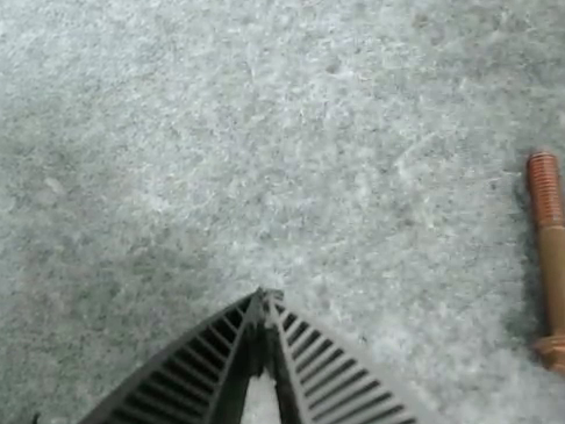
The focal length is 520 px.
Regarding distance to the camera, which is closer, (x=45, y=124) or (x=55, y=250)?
(x=55, y=250)

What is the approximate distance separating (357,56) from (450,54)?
35 millimetres

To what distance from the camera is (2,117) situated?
217 mm

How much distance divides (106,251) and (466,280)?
126 mm

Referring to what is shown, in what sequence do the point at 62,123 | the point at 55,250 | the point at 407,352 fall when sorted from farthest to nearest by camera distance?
the point at 62,123, the point at 55,250, the point at 407,352

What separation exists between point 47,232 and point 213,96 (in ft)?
0.268

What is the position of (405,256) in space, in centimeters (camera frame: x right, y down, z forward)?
(4.1, 1.5, 17.7)

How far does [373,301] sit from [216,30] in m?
0.129

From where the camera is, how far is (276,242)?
0.602ft

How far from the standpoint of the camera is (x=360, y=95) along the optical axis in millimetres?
202

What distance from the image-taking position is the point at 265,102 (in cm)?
20.5

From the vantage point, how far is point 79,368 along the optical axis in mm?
175

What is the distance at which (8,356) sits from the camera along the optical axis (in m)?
0.179

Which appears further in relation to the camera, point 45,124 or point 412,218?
point 45,124

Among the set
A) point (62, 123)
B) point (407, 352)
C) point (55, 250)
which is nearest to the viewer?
point (407, 352)

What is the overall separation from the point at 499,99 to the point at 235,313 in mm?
131

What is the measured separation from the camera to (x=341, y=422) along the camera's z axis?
83 mm

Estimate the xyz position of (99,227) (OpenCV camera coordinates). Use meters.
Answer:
(-0.068, 0.006, 0.194)

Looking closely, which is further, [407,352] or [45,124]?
[45,124]

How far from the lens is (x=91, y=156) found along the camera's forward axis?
205 millimetres

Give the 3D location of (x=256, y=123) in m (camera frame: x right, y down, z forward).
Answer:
(-0.010, -0.034, 0.202)

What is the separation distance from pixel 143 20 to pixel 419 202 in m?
0.140

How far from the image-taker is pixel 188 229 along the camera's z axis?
0.189 m
